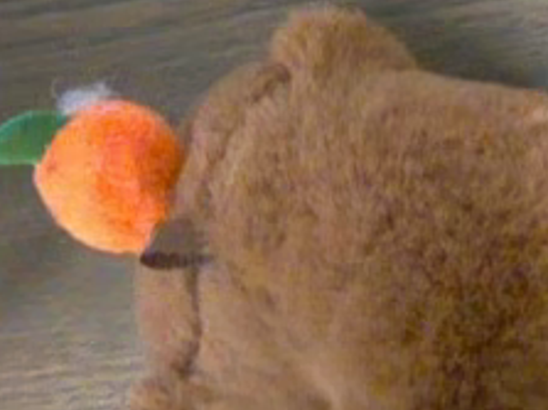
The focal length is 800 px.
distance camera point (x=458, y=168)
8.8 cm

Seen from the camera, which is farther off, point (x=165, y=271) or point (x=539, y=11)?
point (x=539, y=11)

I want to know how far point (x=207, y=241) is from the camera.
11.1 cm

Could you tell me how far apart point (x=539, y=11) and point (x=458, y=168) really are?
8.5 cm

